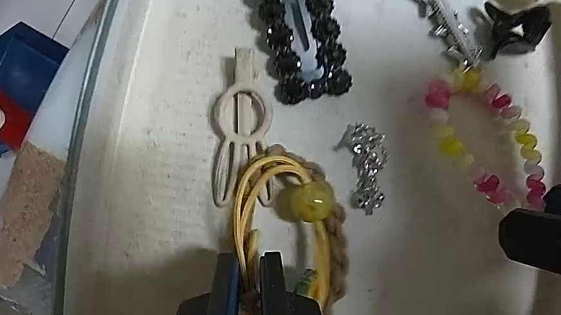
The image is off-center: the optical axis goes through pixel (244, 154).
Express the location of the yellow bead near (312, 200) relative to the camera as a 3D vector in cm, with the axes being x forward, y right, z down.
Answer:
(13.0, 2.0, 1.3)
